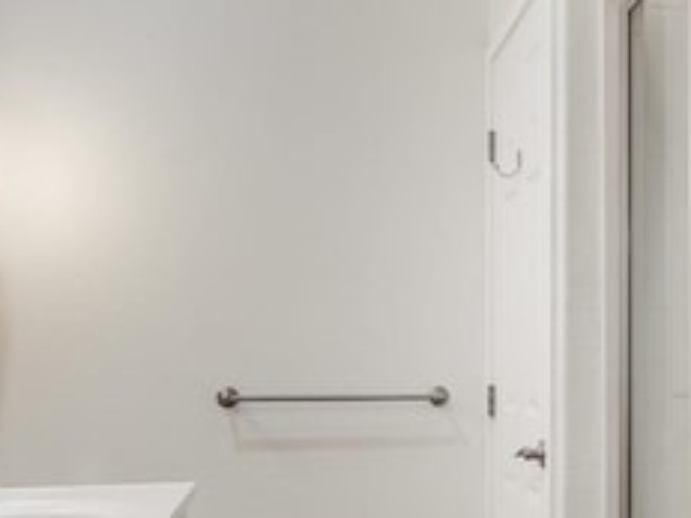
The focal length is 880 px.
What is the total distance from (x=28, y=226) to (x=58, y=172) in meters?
0.16

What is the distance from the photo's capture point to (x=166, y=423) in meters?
2.44

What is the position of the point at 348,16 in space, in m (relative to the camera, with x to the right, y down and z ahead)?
(0.03, -0.66, 2.59)

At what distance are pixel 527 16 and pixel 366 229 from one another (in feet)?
2.39

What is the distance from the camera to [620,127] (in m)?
1.86

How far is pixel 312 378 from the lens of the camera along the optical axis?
248 cm

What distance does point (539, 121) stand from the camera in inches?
80.5

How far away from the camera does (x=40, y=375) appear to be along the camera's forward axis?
8.00 ft

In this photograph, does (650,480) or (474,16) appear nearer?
(650,480)

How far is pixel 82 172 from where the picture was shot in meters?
2.50

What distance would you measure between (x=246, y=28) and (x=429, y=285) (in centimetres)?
85

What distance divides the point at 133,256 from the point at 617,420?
1.37m

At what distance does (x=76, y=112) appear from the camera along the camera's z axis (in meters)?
2.51

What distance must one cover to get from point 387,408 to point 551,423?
715 millimetres

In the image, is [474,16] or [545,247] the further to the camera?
[474,16]

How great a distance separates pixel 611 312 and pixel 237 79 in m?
1.27

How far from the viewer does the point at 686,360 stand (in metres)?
1.52

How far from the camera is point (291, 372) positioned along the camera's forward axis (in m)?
2.48

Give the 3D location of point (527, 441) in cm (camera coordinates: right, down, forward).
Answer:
(44, 44, 205)

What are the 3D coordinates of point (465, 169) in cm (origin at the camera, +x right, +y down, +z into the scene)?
(36, -25, 255)
